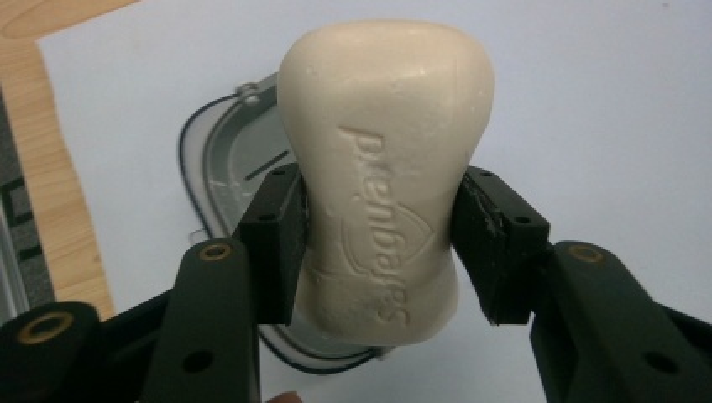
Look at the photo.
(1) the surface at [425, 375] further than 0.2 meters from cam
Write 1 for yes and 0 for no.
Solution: 0
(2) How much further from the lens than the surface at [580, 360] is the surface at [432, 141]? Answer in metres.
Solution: Roughly 0.030 meters
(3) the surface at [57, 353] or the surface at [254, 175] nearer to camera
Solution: The surface at [57, 353]
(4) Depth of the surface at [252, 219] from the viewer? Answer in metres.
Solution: Roughly 0.076 meters
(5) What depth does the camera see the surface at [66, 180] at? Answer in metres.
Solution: Roughly 0.202 meters
